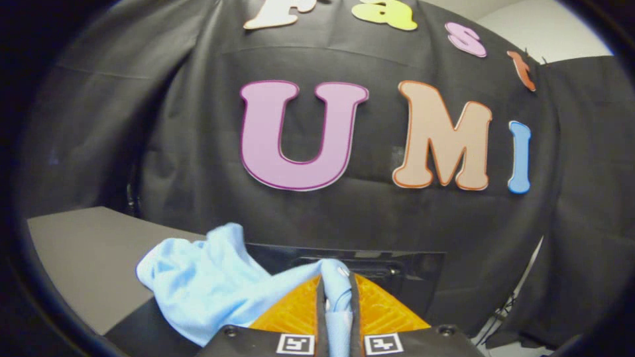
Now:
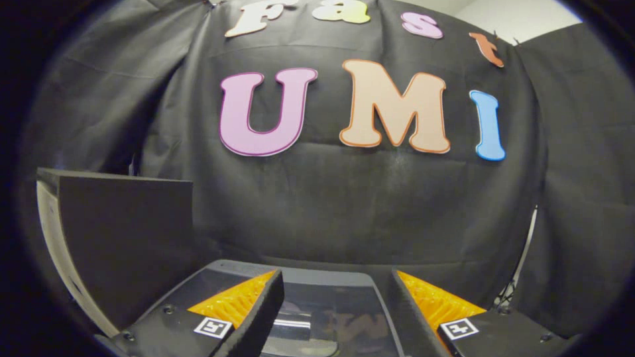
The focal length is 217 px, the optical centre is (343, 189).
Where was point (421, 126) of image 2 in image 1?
[468, 162]
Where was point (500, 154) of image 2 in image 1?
[526, 187]
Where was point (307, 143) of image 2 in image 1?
[351, 179]
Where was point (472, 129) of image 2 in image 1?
[507, 162]
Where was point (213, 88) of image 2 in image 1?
[230, 94]
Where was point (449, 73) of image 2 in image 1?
[493, 100]
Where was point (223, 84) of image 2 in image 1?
[244, 92]
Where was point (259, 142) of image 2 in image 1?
[295, 173]
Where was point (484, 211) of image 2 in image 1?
[505, 242]
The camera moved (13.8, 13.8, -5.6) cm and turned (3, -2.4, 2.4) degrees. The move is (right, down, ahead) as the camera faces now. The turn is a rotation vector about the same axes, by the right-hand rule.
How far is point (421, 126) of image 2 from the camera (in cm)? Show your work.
In image 1: (468, 162)
Lens distortion: too large to triangulate
Depth ≈ 57.5 cm
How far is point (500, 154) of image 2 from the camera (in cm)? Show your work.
In image 1: (526, 187)
Lens distortion: too large to triangulate
Depth ≈ 62.8 cm
